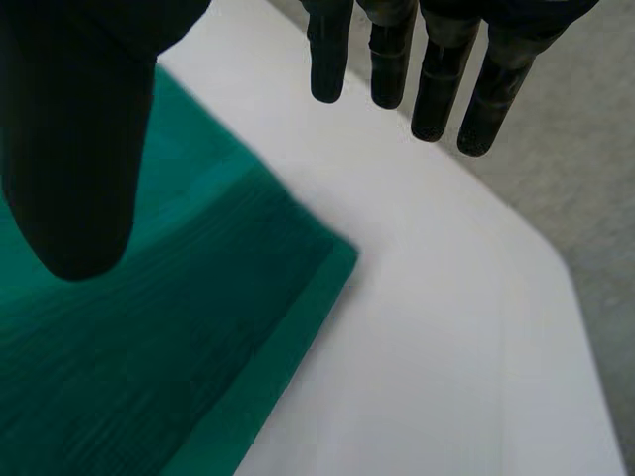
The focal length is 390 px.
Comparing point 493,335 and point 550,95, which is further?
point 550,95

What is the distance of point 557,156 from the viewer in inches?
20.72

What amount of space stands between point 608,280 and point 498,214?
0.712 feet

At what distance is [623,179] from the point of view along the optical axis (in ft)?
1.675

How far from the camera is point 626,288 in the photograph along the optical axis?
57.2 centimetres

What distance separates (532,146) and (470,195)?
118 mm

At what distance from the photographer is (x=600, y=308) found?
1.975ft

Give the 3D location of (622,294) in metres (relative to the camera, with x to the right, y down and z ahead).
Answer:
(0.462, 0.089, 0.579)

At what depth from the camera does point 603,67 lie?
466 millimetres

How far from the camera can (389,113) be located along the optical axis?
546 mm

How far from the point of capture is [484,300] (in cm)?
34.6

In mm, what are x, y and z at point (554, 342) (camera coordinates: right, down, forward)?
(232, 104, 374)

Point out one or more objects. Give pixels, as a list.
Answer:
- towel [150,347]

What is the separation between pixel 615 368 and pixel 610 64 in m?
0.480

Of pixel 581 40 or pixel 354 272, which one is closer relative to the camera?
pixel 354 272

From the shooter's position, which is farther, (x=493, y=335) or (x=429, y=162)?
(x=429, y=162)

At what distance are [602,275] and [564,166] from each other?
184 millimetres

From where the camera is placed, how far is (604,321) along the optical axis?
61.0 centimetres
